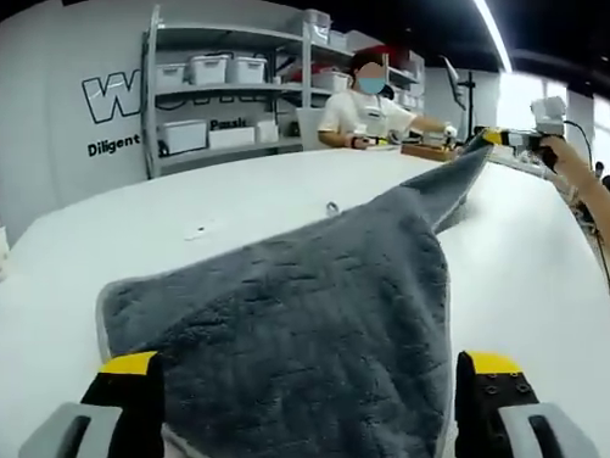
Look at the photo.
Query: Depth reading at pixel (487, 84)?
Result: 380.0 centimeters
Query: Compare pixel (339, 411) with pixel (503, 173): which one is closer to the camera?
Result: pixel (339, 411)
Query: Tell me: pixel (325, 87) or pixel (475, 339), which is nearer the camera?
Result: pixel (475, 339)
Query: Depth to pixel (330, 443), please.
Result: 10.4 centimeters
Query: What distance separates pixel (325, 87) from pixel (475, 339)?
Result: 315.2 centimeters
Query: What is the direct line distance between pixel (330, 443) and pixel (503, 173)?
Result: 149.6 centimeters
